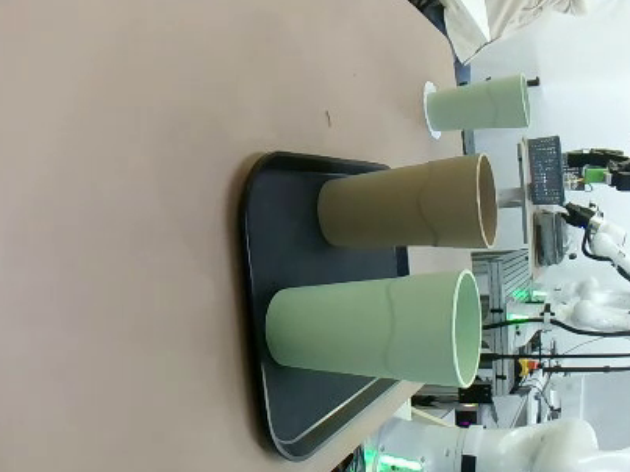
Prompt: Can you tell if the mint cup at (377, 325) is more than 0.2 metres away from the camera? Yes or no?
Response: yes

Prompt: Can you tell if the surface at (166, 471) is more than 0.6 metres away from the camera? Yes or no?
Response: no

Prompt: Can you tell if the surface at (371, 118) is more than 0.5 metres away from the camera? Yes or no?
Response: yes

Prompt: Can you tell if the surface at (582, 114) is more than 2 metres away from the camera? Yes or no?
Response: yes

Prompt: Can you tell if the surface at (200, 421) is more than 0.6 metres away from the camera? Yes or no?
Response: no

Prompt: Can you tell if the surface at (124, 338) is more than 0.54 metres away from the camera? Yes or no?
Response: no

